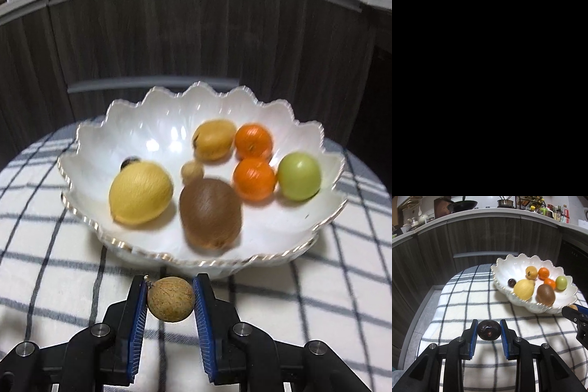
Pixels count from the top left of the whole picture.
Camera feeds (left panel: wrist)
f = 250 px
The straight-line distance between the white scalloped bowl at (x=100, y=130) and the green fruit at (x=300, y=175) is 0.23 m.
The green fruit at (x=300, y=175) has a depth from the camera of 0.21 m.
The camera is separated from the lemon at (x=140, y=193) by 0.21 m.
